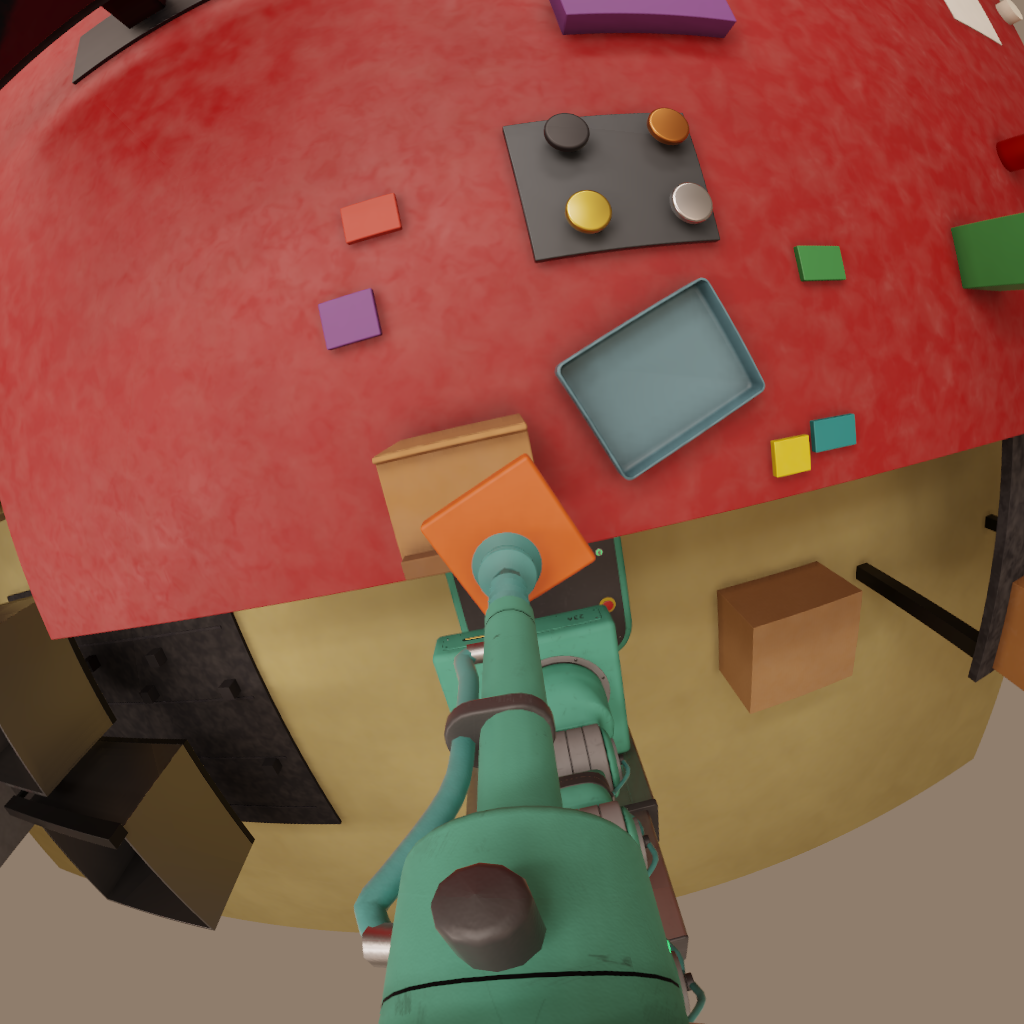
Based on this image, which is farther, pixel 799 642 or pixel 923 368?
pixel 799 642

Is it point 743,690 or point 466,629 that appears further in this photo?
point 743,690

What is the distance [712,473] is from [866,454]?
27.3cm

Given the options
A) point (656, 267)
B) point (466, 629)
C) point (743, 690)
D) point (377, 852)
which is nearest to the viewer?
point (656, 267)

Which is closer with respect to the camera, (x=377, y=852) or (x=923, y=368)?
(x=923, y=368)

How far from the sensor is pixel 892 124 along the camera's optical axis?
456mm

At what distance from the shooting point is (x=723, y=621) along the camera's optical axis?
1635 millimetres

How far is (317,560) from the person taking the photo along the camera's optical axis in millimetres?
623

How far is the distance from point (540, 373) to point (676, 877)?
2889 mm

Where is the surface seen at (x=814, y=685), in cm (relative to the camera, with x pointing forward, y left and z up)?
(145.1, -107.8, -61.9)

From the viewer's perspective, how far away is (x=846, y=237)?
51.9 centimetres

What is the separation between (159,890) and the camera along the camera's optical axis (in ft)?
3.58

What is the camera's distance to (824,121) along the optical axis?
1.531ft

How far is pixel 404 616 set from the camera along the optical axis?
165.3 centimetres

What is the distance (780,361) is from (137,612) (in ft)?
3.44

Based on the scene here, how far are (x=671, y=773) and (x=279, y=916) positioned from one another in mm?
2783

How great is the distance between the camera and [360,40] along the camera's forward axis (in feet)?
1.42

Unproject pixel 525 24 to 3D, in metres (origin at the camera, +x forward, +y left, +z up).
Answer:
(0.434, -0.018, 0.663)

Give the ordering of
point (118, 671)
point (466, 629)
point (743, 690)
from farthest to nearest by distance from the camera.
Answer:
point (118, 671) > point (743, 690) > point (466, 629)

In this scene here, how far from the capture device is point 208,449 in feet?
1.90

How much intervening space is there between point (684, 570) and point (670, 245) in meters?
1.30

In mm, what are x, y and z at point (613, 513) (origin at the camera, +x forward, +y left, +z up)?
(616, -129, -2)

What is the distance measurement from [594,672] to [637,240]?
64.9 centimetres
